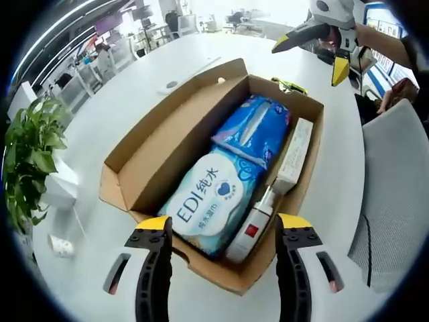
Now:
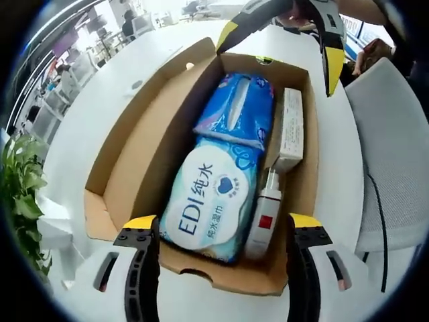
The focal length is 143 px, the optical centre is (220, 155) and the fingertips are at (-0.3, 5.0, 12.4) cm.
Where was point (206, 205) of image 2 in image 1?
[204, 201]
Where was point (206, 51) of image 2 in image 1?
[238, 71]
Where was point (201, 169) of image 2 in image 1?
[208, 171]
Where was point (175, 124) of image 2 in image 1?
[197, 130]
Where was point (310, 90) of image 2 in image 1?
[321, 124]
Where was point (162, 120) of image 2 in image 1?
[187, 122]
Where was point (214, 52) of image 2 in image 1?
[244, 73]
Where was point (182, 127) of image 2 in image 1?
[203, 132]
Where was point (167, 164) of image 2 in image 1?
[183, 159]
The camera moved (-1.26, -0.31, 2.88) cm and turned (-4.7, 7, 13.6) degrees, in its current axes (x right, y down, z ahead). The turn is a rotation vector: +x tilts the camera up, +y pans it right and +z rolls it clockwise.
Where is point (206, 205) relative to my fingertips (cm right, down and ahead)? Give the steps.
Same point in image 1: (204, 201)
Lens distortion: too large to triangulate
Estimated depth ≈ 13.0 cm
Right of the camera ≈ -1.4 cm
Down from the camera ≈ 4.8 cm
Offset = (right, down, depth) - fingertips = (-1.4, 4.8, 13.0) - (-0.3, 5.0, 12.4) = (-1.1, -0.2, 0.6) cm
Would the fingertips close on that exact spot? maybe
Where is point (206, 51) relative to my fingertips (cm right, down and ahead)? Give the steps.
Same point in image 1: (238, 71)
Lens distortion: too large to triangulate
Estimated depth ≈ 20.2 cm
Right of the camera ≈ -2.4 cm
Down from the camera ≈ -18.3 cm
Offset = (right, down, depth) - fingertips = (-2.4, -18.3, 20.2) - (-0.3, 5.0, 12.4) = (-2.1, -23.3, 7.8) cm
Would the fingertips close on that exact spot? no
